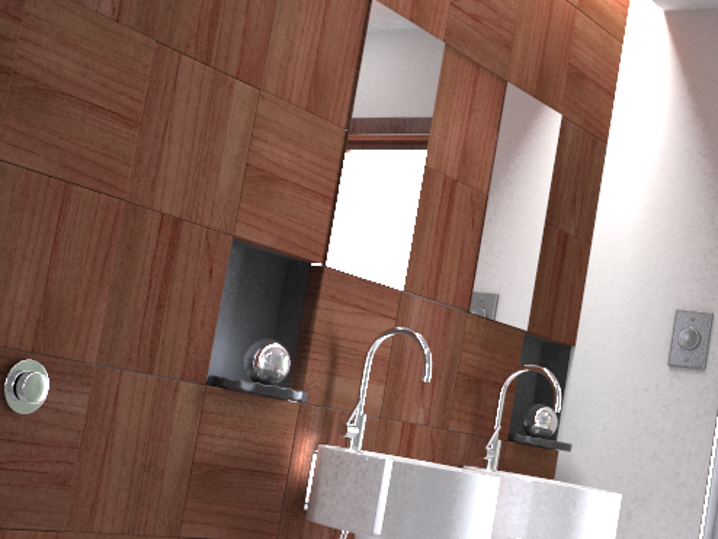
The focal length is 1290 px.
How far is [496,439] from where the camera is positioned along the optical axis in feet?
3.88

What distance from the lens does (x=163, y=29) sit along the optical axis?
156 centimetres

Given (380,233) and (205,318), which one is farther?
(205,318)

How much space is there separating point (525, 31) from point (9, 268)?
2.50ft

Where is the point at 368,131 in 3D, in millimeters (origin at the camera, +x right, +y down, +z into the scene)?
(9, -143, 1341)

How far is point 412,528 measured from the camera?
1216 mm

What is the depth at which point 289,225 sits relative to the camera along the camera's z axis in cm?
138

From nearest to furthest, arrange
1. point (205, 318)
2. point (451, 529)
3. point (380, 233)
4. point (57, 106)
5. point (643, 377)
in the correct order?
1. point (643, 377)
2. point (451, 529)
3. point (380, 233)
4. point (205, 318)
5. point (57, 106)

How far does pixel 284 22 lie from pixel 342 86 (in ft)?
0.41

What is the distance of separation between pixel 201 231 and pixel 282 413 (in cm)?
25

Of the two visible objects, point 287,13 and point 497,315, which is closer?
point 497,315

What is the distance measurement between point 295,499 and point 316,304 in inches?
7.9

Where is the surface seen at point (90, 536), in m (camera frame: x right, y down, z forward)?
(-0.31, 0.31, 1.47)

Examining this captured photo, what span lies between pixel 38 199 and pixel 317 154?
45cm

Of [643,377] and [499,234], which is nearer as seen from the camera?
[643,377]

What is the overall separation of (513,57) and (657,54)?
0.15 metres

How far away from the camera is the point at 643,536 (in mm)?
1083

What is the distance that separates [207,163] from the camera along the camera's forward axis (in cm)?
147

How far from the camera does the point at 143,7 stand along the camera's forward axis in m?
1.59

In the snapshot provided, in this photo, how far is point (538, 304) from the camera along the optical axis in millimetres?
1183

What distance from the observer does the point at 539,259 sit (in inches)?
46.9

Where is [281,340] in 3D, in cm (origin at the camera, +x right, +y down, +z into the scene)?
(-8, 8, 135)

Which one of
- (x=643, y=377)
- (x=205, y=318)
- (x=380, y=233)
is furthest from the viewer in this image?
(x=205, y=318)
